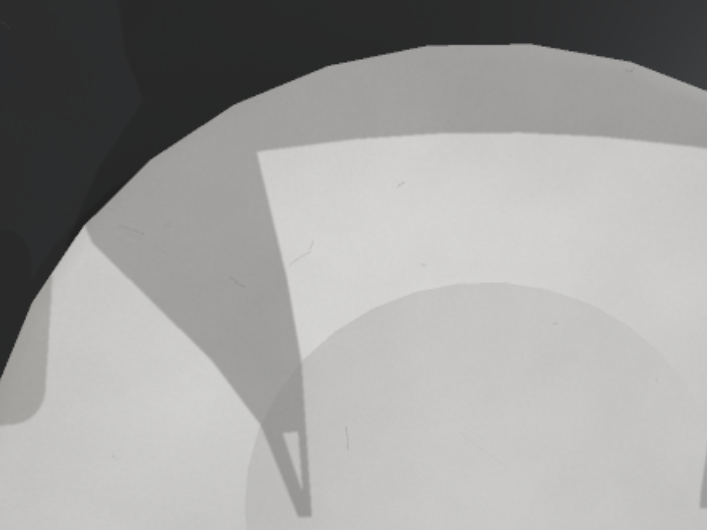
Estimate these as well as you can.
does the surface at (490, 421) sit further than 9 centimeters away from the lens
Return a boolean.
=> True
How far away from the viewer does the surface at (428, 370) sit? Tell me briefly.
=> I'd estimate 11.9 centimeters.
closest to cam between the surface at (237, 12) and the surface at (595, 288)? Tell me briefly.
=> That would be the surface at (595, 288).
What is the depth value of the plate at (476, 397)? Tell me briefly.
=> The plate at (476, 397) sits about 11.6 centimeters away.
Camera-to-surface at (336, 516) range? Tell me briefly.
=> Close to 12.7 centimeters.
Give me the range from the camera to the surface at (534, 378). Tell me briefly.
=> Its depth is about 11.3 centimeters.
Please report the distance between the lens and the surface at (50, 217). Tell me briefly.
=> It's 14.2 centimeters away.
